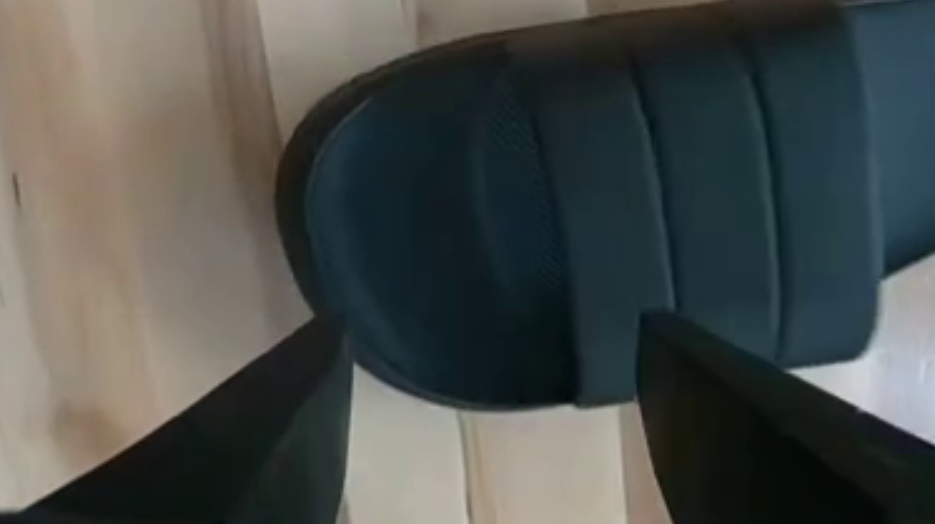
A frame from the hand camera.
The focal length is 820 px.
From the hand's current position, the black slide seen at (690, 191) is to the right.
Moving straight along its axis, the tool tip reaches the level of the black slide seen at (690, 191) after 7.1 cm.
